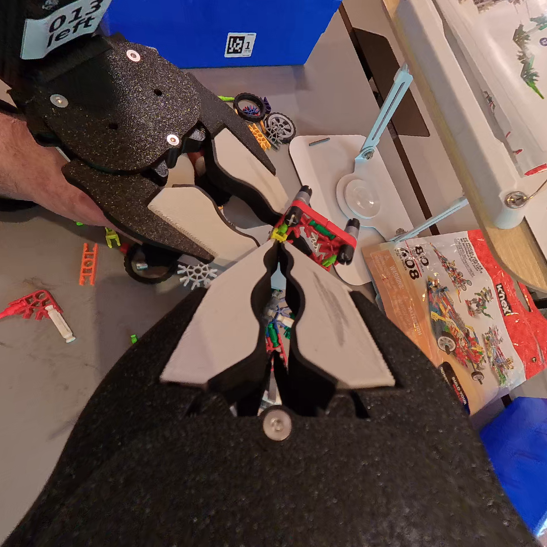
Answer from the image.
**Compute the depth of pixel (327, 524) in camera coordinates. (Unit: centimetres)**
roughly 4.0cm

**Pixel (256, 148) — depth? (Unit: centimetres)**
roughly 15.3cm

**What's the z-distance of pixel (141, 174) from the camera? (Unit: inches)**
roughly 4.9in

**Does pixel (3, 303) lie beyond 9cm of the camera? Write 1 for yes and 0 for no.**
1

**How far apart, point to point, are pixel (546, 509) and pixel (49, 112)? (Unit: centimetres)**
roughly 41.4cm

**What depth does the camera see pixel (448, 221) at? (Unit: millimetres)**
roughly 417mm

